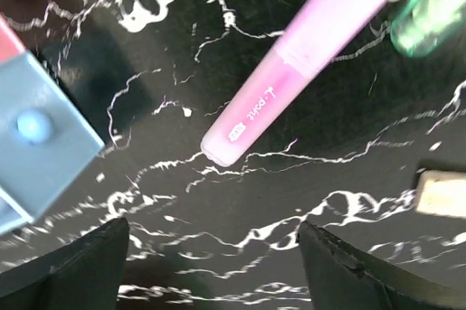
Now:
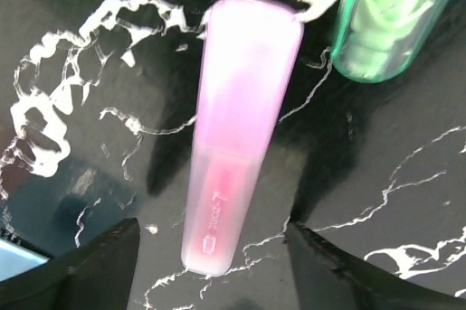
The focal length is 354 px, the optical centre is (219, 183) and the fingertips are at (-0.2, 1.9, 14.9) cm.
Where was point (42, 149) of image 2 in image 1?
[142, 6]
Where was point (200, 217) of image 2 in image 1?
[245, 104]
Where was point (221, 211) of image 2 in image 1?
[265, 105]
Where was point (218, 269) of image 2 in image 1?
[227, 160]
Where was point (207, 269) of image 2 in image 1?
[219, 156]
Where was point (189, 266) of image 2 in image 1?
[207, 148]
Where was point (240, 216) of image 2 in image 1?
[270, 120]
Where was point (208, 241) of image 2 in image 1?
[238, 128]
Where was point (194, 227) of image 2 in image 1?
[234, 111]
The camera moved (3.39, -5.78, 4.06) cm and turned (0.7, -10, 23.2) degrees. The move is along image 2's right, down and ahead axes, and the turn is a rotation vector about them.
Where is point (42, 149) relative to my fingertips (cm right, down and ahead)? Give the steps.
Same point in image 1: (142, 6)
Lens distortion: small
Without the rotation = (142, 6) rotated by (-0.7, 10, -23.2) degrees = (144, 48)
Disparity in x = 144 − 42 = 102 px
Pixels from centre = 144 − 219 = -75 px
Depth = (focal length × move right − pixels from centre × move ahead) ÷ disparity = (354 × 3.39 − (-75) × 4.06) ÷ 102 = (1200.06 − (-304.5)) ÷ 102 = 1504.56 ÷ 102 = 14.8 cm
Right of the camera = (x − centre x) × depth ÷ focal length = (42 − 219) × 14.8 ÷ 354 = -7.4 cm
Down from the camera = (y − centre y) × depth ÷ focal length = (149 − 183) × 14.8 ÷ 354 = -1.4 cm
From the fingertips = (right, down, depth) − fingertips = (-7.4, -1.4, 14.8) − (-0.2, 1.9, 14.9) = (-7.2, -3.3, -0.1) cm
Would the fingertips close on that exact spot? no
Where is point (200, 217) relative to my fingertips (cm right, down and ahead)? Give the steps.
Same point in image 1: (245, 104)
Lens distortion: small
Without the rotation = (245, 104) rotated by (-0.7, 10, -23.2) degrees = (273, 90)
Disparity in y = 90 − 217 = -127 px
Pixels from centre = 90 − 183 = -93 px
Depth = (focal length × move down − pixels from centre × move ahead) ÷ disparity = (354 × (-5.78) − (-93) × 4.06) ÷ (-127) = (-2046.12 − (-377.58)) ÷ (-127) = -1668.54 ÷ (-127) = 13.1 cm
Right of the camera = (x − centre x) × depth ÷ focal length = (200 − 219) × 13.1 ÷ 354 = -0.7 cm
Down from the camera = (y − centre y) × depth ÷ focal length = (217 − 183) × 13.1 ÷ 354 = 1.3 cm
From the fingertips = (right, down, depth) − fingertips = (-0.7, 1.3, 13.1) − (-0.2, 1.9, 14.9) = (-0.5, -0.6, -1.8) cm
Would the fingertips close on that exact spot? no
